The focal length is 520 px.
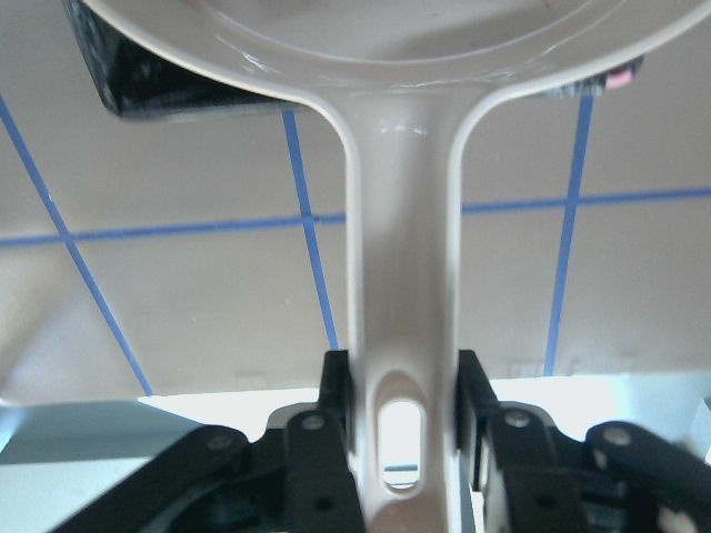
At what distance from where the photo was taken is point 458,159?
142 mm

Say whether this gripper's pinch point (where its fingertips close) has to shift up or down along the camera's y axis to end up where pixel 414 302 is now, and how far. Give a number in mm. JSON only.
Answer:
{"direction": "up", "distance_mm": 28}

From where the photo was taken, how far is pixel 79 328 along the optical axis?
22.14 inches

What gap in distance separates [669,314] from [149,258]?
52.7 cm

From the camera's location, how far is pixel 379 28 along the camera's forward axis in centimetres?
18.5

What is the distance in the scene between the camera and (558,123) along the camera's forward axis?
1.390 feet

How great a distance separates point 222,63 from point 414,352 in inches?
3.92

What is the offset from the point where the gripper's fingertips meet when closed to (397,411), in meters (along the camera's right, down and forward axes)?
(-0.002, 0.003, -0.011)

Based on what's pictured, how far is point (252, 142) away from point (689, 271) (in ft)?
1.40

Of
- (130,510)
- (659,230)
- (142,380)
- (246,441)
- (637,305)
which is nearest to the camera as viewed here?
(130,510)

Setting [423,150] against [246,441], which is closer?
[246,441]

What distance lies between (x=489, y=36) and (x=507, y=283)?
359 mm

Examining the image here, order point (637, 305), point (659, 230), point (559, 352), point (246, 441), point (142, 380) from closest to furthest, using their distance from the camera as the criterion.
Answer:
1. point (246, 441)
2. point (659, 230)
3. point (637, 305)
4. point (559, 352)
5. point (142, 380)

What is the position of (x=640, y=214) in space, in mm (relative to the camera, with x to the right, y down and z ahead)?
(249, -45, 468)

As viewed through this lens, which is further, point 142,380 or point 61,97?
point 142,380

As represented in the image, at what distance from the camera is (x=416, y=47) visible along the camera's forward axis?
0.611ft

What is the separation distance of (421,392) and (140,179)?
394mm

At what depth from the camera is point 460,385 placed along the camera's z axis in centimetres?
14.4

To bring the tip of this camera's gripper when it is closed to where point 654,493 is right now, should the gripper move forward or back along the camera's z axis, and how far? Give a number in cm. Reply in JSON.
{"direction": "back", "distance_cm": 6.6}

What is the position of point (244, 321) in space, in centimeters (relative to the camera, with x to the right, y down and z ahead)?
(-12.6, 6.1, 55.0)

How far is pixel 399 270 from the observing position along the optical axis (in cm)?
14.6

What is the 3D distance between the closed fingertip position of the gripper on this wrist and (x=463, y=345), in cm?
42.0

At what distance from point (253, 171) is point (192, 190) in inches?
2.37

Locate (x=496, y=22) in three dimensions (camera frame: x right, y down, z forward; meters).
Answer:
(0.046, -0.085, 0.184)

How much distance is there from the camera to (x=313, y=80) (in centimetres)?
16.0

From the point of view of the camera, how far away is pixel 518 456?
0.10 metres

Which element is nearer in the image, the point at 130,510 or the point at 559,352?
the point at 130,510
